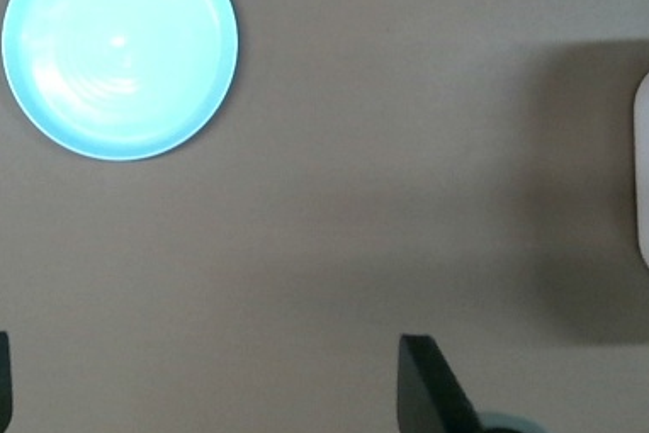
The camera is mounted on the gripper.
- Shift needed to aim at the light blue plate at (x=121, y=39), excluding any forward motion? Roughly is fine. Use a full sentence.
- The gripper is lined up with the light blue plate once it moves 90 mm left and 97 mm up.
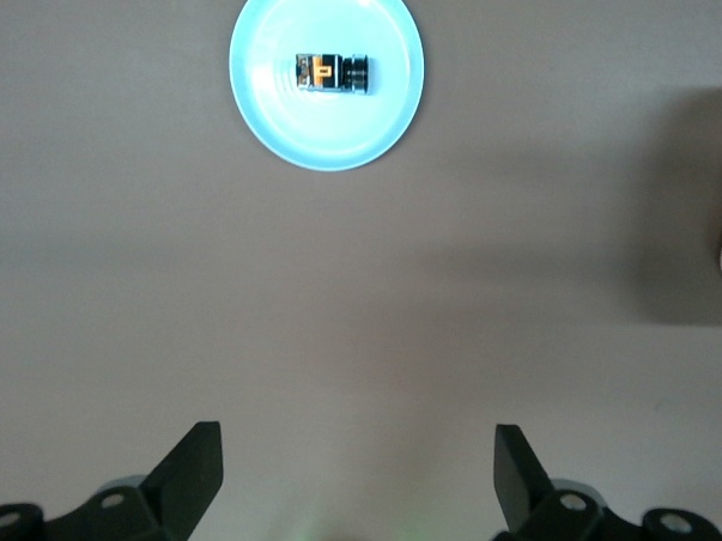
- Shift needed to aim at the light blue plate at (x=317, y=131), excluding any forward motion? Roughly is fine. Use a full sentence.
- The gripper is lined up with the light blue plate once it moves 61 mm left and 180 mm up.
